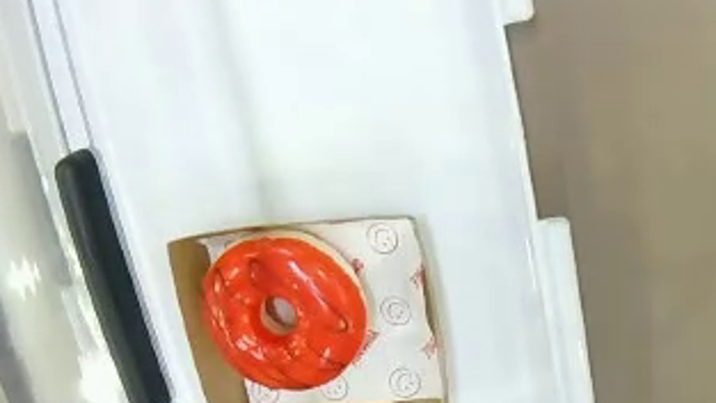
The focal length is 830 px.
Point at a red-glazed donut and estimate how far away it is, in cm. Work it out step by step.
Pixel: (282, 301)
Edge pixels: (207, 310), (367, 310)
Size in pixels = 367 - 207 = 160 px
Real size: about 8.4 cm
Distance from the camera = focal length * real size / size in pixels = 830 * 8.4 / 160 = 43.6 cm
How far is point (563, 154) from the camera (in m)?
0.417
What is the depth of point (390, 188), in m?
0.420
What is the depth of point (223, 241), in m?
0.429
